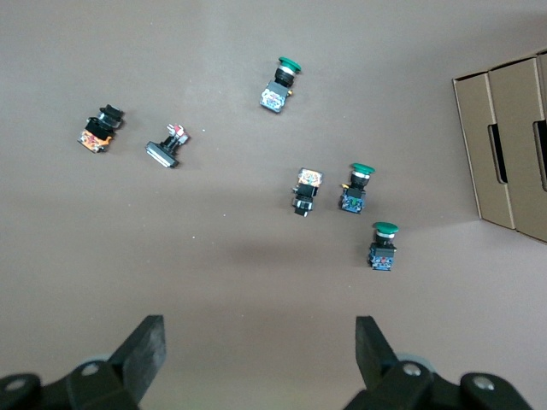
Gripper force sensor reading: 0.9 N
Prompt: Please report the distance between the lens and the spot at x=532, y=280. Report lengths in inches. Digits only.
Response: 23.4

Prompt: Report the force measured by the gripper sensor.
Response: The gripper force sensor reads 0.9 N.

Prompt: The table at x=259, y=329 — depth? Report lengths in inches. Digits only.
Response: 24.1

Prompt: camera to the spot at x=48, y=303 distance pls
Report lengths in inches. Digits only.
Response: 23.7

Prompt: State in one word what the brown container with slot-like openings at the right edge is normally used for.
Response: Storage

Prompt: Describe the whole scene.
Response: Six small electrical-looking parts are scattered across a plain grey surface, and three of them have round green tops. Part of a brown cardboard-coloured container with dark slots shows at the right edge. Two black gripper fingers reach in from the bottom corners.

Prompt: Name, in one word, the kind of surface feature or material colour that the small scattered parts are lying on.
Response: Grey

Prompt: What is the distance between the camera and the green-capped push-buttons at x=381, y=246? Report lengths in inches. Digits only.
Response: 21.9

